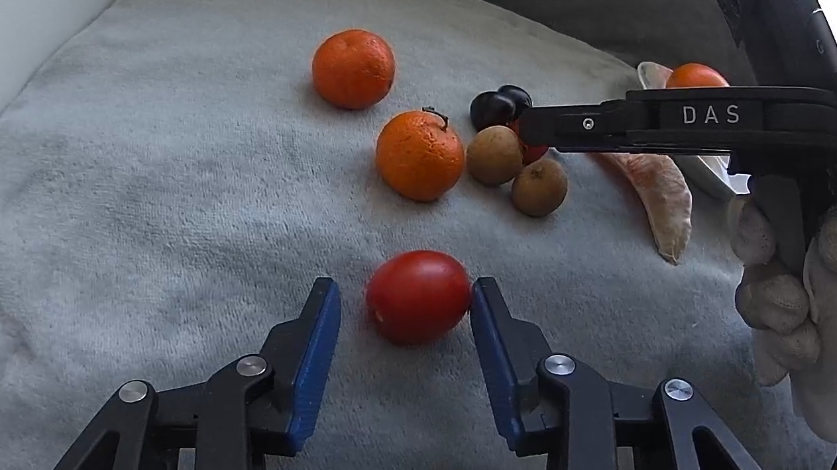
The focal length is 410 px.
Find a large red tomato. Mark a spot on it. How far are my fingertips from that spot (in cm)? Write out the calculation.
Where the fingertips would meet: at (405, 290), depth ≈ 13.1 cm
Large red tomato: at (417, 296), depth ≈ 11.1 cm
Forward = object depth − fingertip depth = 11.1 − 13.1 = -2.0 cm
Right of the fingertips ≈ 0.4 cm
Down from the fingertips ≈ -0.3 cm
Total distance = √(forward² + right² + down²) = √((-2.0)² + 0.4² + (-0.3)²) = 2.1 cm
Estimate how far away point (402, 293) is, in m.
0.11
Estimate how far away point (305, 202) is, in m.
0.15
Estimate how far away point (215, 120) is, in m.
0.16
